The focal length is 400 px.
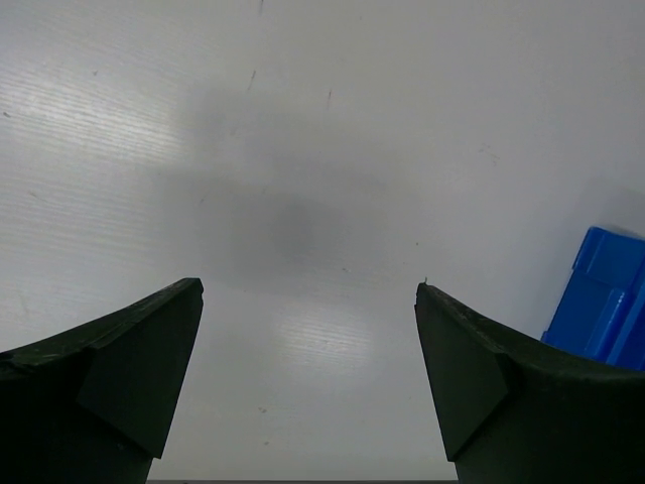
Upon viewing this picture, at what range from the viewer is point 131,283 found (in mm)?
319

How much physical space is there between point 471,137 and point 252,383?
31.4 cm

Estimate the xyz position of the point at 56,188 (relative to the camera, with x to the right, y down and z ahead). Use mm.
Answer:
(-194, -42, 286)

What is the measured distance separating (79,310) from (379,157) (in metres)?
0.280

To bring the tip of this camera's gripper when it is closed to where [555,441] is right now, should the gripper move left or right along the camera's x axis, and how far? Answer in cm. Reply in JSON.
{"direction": "right", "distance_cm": 4.3}

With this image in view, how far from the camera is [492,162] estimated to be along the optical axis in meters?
0.391

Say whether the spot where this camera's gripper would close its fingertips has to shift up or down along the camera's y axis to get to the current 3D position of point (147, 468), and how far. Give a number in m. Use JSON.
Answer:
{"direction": "down", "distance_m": 0.044}

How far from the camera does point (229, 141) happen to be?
31.3cm

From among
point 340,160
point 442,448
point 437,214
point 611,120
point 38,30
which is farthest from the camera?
point 442,448

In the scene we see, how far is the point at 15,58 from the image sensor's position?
26.1cm

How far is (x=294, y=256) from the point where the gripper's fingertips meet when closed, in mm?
206

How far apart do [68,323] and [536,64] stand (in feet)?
1.567

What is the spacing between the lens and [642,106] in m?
0.431

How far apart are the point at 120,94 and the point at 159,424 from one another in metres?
0.254

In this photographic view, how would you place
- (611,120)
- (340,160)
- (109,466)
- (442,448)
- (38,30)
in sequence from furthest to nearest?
(442,448) > (611,120) > (340,160) > (38,30) > (109,466)

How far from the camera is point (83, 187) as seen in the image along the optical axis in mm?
291

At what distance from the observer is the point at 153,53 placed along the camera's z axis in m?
0.283

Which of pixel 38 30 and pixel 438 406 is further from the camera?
pixel 38 30

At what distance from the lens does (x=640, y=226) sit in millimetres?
478

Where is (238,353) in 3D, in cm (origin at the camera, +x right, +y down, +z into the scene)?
(-7.7, 9.9, 36.3)

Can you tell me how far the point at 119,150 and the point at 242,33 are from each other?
0.418ft

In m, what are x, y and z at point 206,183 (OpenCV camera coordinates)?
(-0.093, -0.050, 0.316)

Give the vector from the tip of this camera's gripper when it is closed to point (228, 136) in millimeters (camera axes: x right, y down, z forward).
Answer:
(-68, -103, 163)

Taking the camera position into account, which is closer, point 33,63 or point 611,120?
point 33,63

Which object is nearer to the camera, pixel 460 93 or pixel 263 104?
pixel 263 104

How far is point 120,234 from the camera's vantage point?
30.7cm

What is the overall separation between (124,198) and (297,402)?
25.0cm
